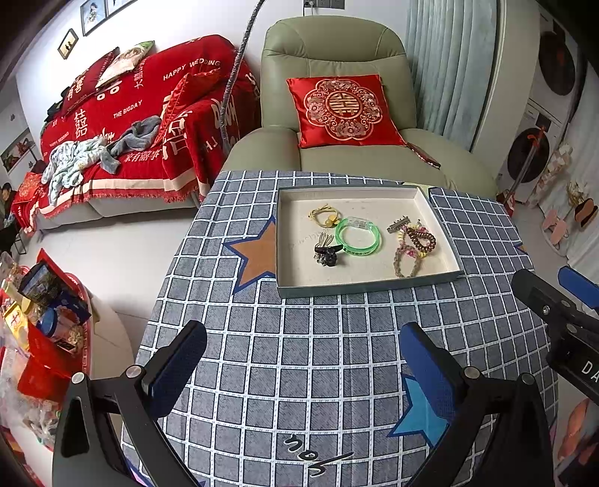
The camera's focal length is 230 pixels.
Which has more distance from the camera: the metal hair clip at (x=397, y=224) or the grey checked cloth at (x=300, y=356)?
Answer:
metal hair clip
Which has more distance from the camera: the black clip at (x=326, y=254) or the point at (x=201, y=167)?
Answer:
point at (x=201, y=167)
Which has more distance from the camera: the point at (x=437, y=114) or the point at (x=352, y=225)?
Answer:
point at (x=437, y=114)
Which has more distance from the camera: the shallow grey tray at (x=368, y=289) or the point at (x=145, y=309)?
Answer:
point at (x=145, y=309)
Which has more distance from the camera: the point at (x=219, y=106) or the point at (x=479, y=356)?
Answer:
point at (x=219, y=106)
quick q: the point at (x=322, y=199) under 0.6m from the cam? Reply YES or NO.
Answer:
YES
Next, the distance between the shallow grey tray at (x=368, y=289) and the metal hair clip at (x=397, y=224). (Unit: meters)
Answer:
0.148
